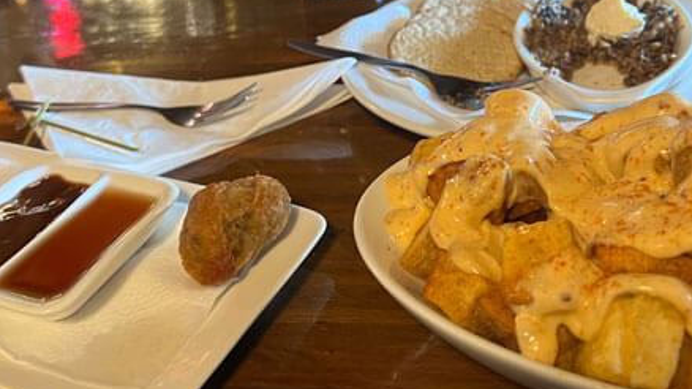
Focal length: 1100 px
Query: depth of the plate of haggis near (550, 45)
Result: From the lens, the plate of haggis near (550, 45) is about 24.5 in away.
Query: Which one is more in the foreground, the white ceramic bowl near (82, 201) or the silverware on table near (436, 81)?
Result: The white ceramic bowl near (82, 201) and the silverware on table near (436, 81) differ in depth, and the closer of them is the white ceramic bowl.
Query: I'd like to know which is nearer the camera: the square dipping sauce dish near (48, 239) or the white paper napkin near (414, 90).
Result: Looking at the square dipping sauce dish near (48, 239) and the white paper napkin near (414, 90), what sits nearer the lens is the square dipping sauce dish.
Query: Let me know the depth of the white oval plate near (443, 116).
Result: The camera's distance to the white oval plate near (443, 116) comes out to 22.2 in.
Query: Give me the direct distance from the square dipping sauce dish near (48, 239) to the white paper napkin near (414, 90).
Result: The distance of the square dipping sauce dish near (48, 239) from the white paper napkin near (414, 90) is about 8.0 in.
